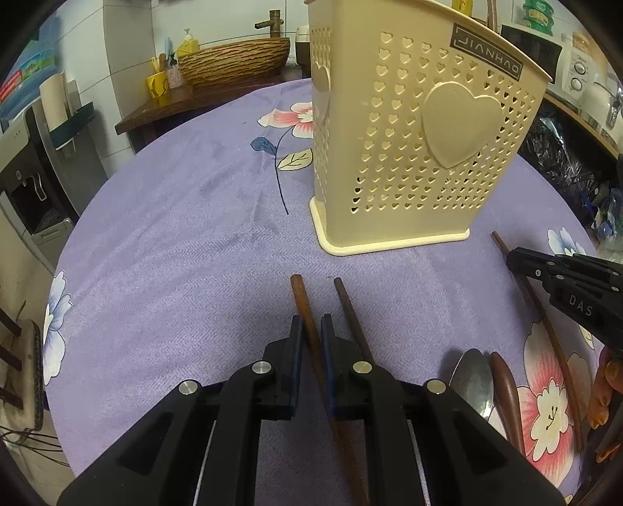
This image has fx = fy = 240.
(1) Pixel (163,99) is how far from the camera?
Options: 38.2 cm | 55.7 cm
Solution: 55.7 cm
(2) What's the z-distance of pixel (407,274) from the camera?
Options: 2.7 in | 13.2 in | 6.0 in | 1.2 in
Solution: 6.0 in
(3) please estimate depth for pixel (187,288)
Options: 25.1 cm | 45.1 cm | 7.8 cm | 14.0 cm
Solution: 14.0 cm
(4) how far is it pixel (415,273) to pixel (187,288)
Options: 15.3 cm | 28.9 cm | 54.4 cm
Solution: 15.3 cm
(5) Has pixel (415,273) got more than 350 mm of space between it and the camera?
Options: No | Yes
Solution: No
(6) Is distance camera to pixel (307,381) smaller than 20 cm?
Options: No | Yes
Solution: Yes
